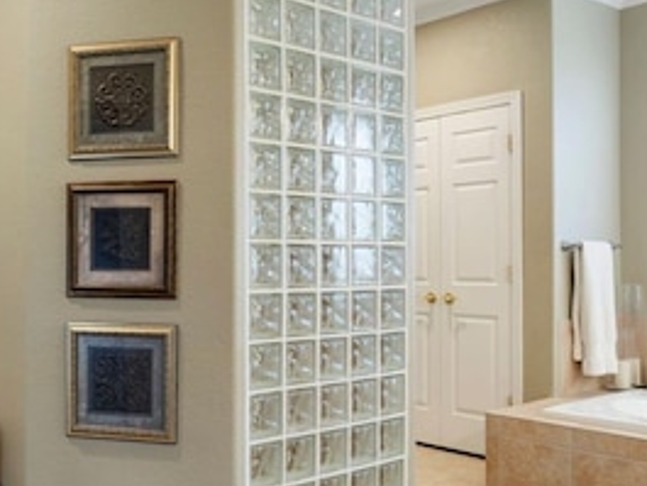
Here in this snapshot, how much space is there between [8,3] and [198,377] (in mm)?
1376

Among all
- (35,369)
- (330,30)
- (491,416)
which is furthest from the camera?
(491,416)

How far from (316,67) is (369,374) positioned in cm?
107

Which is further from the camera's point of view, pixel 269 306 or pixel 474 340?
pixel 474 340

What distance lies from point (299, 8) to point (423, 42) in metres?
2.65

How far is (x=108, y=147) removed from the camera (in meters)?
2.20

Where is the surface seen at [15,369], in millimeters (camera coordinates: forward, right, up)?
(2198, -993, -411)

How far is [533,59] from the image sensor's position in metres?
4.42

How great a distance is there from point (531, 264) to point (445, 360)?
2.58 feet

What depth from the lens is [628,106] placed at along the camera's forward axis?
15.9ft

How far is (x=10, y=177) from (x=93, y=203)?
329 mm

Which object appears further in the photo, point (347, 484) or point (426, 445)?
point (426, 445)

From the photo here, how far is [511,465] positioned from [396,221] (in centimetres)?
169

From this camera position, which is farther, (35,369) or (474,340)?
(474,340)

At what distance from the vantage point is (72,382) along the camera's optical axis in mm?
2158

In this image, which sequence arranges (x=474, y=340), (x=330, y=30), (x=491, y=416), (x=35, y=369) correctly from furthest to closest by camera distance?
(x=474, y=340) → (x=491, y=416) → (x=330, y=30) → (x=35, y=369)

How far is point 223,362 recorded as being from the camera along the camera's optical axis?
2160mm

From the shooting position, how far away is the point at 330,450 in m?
2.48

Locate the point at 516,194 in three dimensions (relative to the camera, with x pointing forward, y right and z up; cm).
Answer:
(447, 105, 27)

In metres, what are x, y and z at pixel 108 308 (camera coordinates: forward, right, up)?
(2.19, -0.67, -0.21)

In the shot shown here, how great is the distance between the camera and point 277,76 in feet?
7.69

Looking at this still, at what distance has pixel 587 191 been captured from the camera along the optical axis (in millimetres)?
4601

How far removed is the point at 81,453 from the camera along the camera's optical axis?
85.4 inches
